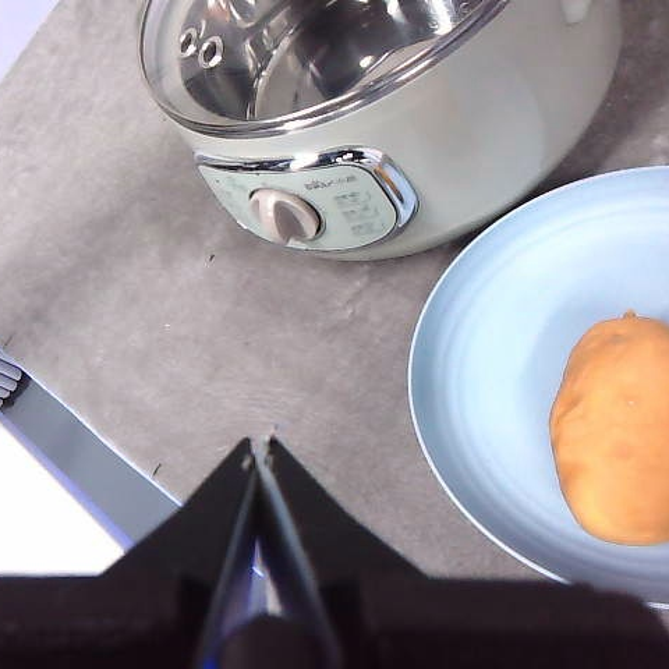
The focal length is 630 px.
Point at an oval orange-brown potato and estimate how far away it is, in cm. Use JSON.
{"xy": [620, 425], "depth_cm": 23.7}
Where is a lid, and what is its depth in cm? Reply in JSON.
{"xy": [230, 66], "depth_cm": 39.6}
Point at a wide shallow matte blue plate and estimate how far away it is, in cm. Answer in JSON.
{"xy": [600, 247], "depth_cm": 32.1}
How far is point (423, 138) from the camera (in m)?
0.28
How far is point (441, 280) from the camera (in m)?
0.33
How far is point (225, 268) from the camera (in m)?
0.45
